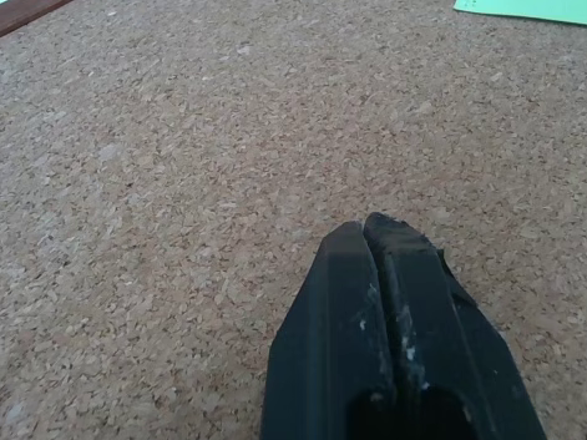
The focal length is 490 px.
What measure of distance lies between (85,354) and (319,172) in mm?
64

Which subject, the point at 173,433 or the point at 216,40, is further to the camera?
the point at 216,40

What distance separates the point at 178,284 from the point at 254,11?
10.6cm

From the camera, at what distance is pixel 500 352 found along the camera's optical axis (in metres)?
0.067

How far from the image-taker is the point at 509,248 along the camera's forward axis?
10.2 cm

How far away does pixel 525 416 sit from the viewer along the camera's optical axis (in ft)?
0.188

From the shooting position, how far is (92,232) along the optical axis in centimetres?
11.8

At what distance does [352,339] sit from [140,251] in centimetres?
6.6

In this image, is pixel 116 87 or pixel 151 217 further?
pixel 116 87

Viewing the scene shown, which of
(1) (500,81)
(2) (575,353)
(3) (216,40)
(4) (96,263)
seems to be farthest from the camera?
(3) (216,40)

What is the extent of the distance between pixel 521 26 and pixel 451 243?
0.088 meters

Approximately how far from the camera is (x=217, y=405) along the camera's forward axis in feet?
0.300

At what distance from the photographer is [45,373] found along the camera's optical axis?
0.099 meters

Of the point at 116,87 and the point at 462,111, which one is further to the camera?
the point at 116,87

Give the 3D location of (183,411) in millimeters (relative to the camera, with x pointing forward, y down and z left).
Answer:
(91, 34, 20)

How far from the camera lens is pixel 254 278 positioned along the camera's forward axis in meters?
0.105

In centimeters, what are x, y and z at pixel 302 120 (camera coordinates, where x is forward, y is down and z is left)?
(13.3, -2.7, -0.3)

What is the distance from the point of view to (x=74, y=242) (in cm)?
11.7

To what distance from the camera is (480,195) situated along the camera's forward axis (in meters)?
0.111

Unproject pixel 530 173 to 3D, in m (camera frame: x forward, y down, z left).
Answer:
(0.113, -0.011, -0.057)

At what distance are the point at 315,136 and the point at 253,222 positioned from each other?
0.100ft

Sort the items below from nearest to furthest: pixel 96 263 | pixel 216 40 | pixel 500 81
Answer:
pixel 96 263
pixel 500 81
pixel 216 40

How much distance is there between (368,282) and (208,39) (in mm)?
119
